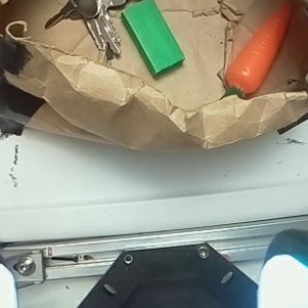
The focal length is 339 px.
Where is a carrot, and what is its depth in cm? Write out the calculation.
Pixel: (261, 48)
Endpoints: (252, 39), (276, 53)
Span in the image = √((276 − 252)² + (53 − 39)²) = 28 px
True span ≈ 2.3 cm
Distance = focal length × true span / span in the image = 339 × 2.3 / 28 = 27.8 cm
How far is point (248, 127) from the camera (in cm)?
18.3
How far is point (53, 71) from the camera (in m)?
0.174
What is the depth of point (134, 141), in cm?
19.3
